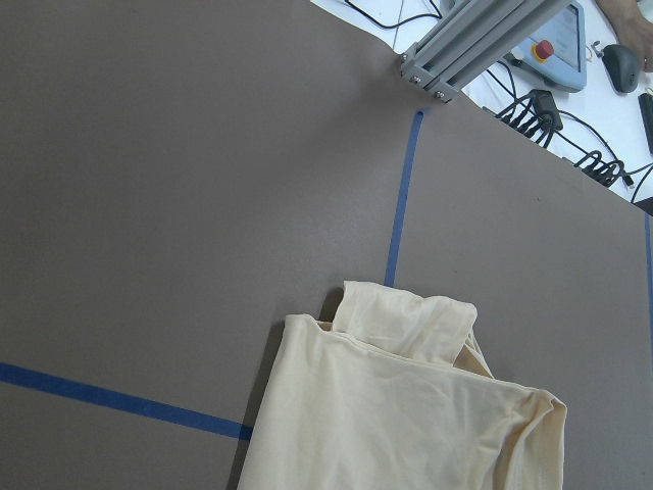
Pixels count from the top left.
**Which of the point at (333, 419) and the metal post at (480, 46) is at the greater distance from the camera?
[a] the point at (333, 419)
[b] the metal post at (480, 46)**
b

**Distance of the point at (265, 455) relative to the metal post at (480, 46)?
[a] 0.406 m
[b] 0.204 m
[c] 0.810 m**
a

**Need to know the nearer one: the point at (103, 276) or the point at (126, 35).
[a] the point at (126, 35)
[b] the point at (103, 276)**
b

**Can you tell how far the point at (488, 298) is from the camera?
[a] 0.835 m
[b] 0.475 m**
b

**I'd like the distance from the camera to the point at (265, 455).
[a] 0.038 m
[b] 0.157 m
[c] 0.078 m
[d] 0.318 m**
d

